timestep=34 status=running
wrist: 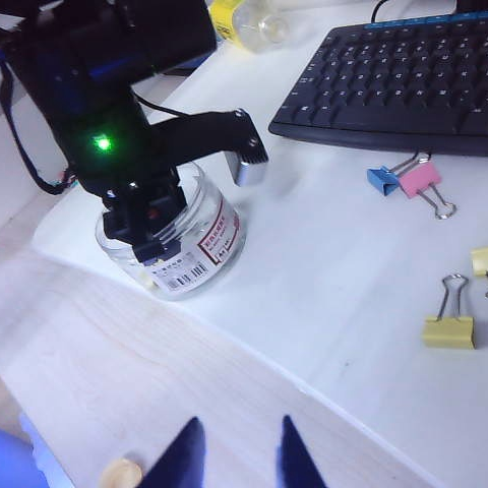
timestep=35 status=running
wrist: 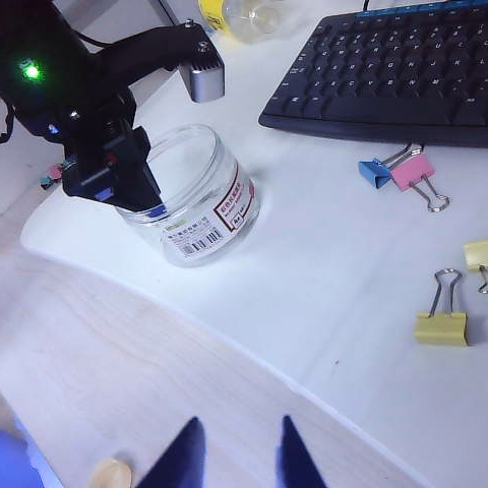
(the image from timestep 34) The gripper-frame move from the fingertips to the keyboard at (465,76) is 137 millimeters right, 5 millimeters up and 307 millimeters forward.
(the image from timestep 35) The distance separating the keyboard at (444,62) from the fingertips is 335 millimeters.
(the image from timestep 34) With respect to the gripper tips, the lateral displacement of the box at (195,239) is 63 millimeters left.
